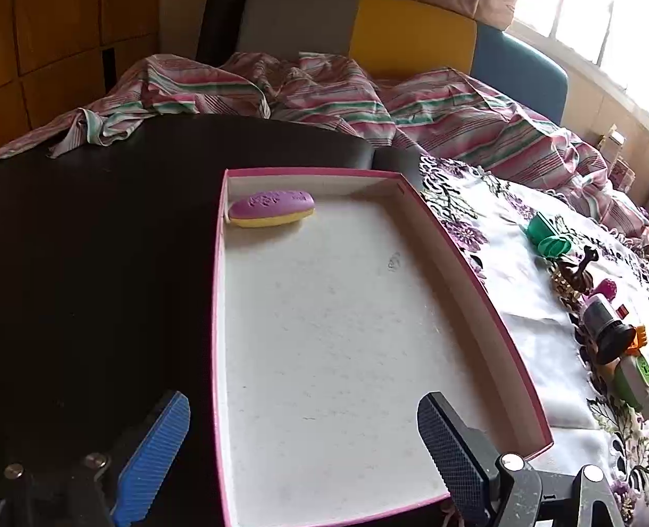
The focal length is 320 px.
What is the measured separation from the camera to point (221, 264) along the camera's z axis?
22.5 centimetres

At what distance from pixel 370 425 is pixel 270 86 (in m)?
0.77

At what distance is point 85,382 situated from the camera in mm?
155

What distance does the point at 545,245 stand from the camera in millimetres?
347

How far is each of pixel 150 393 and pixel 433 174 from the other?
0.43 meters

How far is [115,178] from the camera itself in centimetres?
33.8

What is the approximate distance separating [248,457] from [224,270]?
0.14 m

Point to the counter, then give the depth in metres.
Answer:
[61,263], 0.225 metres

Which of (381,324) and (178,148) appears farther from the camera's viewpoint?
(178,148)

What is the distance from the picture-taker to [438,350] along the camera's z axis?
0.693ft

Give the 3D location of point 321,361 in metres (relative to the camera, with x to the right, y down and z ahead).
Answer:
(-0.002, 0.060, 0.192)

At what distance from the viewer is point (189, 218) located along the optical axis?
290 millimetres

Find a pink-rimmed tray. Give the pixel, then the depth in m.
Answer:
(477,315), 0.223 m

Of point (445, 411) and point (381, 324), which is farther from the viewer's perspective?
point (381, 324)

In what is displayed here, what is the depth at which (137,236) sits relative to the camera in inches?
10.34

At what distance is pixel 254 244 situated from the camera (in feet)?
0.86

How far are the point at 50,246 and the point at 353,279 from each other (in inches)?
11.98

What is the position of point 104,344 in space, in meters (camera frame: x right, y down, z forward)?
(-0.153, 0.052, 0.179)

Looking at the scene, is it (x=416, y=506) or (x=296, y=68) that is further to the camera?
(x=296, y=68)
